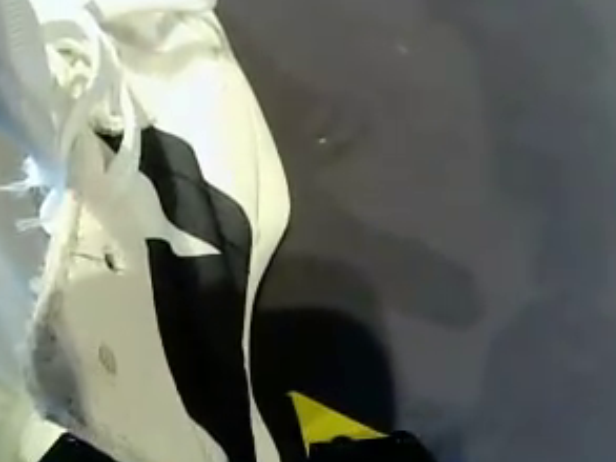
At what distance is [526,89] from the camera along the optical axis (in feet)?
0.615

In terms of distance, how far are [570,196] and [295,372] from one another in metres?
0.142

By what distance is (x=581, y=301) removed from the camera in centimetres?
16.4

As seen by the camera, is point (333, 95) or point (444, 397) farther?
point (333, 95)

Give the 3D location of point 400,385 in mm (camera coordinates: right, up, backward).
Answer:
(35, -56, -154)

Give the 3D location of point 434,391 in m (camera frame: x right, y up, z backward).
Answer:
(0.049, -0.059, -0.154)

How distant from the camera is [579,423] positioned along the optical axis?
15.2cm

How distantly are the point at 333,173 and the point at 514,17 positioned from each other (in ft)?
0.457

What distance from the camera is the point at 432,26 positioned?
7.60 inches

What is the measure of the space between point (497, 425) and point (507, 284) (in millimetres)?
56

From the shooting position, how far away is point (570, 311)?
6.41 inches

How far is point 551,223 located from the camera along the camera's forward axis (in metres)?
0.172

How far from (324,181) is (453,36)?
10.1 centimetres

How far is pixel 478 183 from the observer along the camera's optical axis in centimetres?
17.4

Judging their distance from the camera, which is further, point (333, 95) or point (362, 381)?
point (333, 95)

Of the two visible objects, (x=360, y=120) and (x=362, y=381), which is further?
(x=360, y=120)

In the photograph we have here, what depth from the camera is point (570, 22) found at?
20.2 centimetres

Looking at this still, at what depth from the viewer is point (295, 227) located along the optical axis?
0.166 meters

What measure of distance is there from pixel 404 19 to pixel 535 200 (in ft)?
0.336

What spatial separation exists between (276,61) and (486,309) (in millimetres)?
135

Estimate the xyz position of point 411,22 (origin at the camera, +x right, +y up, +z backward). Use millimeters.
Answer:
(52, 99, -193)
